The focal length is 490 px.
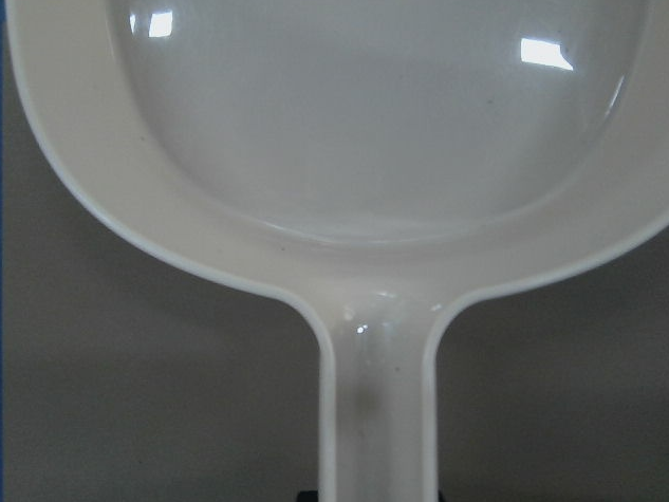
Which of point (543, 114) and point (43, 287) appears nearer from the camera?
point (543, 114)

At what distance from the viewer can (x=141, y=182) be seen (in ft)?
0.548

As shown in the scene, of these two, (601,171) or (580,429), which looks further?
(580,429)

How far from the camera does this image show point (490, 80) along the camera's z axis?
7.15 inches

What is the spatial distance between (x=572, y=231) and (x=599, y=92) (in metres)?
0.064

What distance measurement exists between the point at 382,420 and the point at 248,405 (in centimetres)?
9.0

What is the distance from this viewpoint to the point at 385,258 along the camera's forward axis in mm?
169

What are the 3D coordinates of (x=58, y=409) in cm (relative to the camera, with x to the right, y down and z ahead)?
(-11.9, 6.9, 21.2)

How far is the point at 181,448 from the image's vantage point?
213 millimetres

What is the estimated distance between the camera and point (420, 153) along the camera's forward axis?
186 mm

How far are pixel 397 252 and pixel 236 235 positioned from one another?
58 millimetres

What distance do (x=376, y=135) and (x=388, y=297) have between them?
6.8 cm

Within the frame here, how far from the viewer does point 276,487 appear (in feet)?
0.705

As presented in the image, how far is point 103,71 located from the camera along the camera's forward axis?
0.569ft

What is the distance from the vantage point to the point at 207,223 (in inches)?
6.87

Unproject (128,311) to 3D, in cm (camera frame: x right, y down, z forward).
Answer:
(-8.6, 2.5, 20.5)

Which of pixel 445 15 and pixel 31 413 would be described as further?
pixel 31 413

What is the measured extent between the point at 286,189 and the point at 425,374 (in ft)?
0.288

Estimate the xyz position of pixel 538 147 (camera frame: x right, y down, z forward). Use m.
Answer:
(0.075, -0.038, 0.182)

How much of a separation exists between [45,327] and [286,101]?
0.452ft

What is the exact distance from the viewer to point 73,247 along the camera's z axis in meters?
0.202
